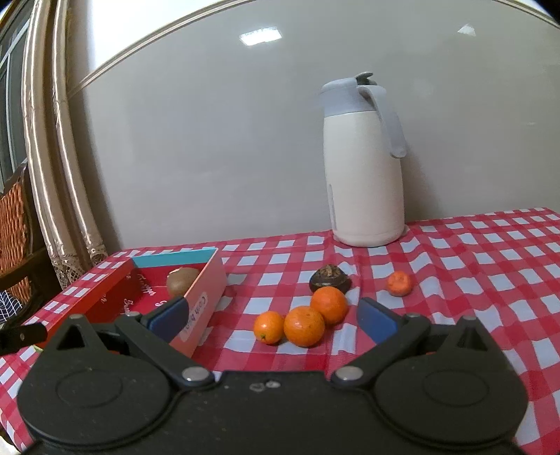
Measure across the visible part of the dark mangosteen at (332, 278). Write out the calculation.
Real span: about 4.7 cm
Edges: (310, 278), (350, 279)
Apparent span = sqrt((350 - 310)^2 + (279 - 278)^2) = 40 px
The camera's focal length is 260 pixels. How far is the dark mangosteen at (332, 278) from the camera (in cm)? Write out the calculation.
Depth = focal length * real span / apparent span = 260 * 4.7 / 40 = 30.6 cm
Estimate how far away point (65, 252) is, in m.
0.56
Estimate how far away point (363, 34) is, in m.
0.36
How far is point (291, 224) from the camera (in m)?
0.54
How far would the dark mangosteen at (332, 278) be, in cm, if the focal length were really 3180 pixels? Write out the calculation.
Depth = focal length * real span / apparent span = 3180 * 4.7 / 40 = 373.6 cm
